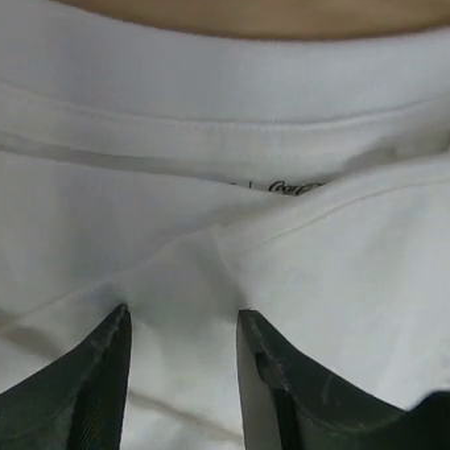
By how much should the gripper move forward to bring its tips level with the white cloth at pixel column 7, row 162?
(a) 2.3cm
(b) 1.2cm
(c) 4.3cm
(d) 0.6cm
a
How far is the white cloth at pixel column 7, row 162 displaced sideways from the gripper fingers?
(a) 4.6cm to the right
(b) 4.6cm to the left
b
